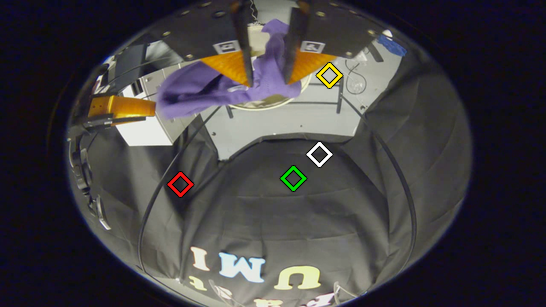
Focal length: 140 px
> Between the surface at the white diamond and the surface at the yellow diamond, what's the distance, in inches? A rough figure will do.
approximately 29in
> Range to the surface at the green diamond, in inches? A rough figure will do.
approximately 40in
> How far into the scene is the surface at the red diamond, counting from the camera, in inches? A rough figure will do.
approximately 40in
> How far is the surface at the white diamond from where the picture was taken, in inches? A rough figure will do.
approximately 45in
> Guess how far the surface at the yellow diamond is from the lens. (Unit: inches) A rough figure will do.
approximately 31in
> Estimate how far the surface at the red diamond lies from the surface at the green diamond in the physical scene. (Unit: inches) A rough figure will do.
approximately 40in
